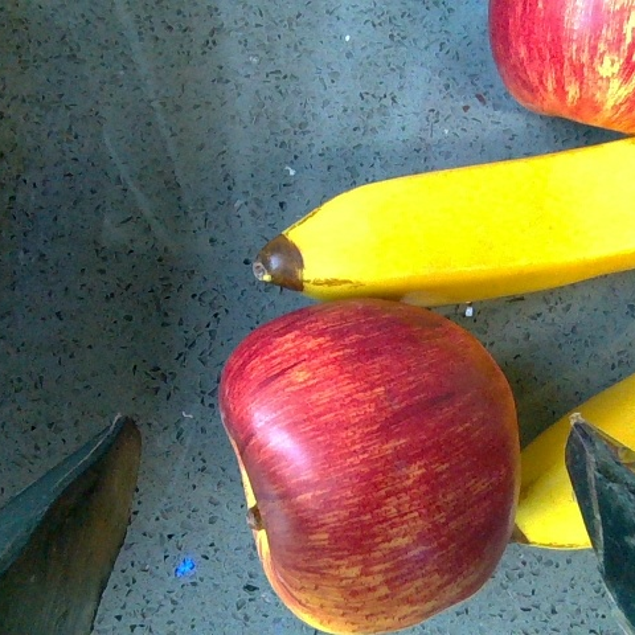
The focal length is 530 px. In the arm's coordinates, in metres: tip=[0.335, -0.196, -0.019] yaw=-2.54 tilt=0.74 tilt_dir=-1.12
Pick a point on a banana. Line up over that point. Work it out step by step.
Banana: at (520, 225)
Going straight down, the gripper lands at: (347, 435)
Gap right in the picture ≈ 0.054 m
Gap up in the picture ≈ 0.056 m
Picture right, in the arm's axes = (cos(yaw), sin(yaw)) = (cos(-2.54), sin(-2.54)) = (-0.824, -0.566)
Picture up, in the arm's axes = (-sin(yaw), cos(yaw)) = (0.566, -0.824)
Move = gap right · picture right + gap up · picture up = 0.054 · (-0.824, -0.566) + 0.056 · (0.566, -0.824) = (-0.013, -0.077) m
New position = tip + move = (0.335, -0.196) + (-0.013, -0.077) = (0.322, -0.273) m
Length of the move = √((-0.013)² + (-0.077)²) = 0.078 m
Lined up before the move (within 0.02 m)? 0.078 ≥ 0.02, so no
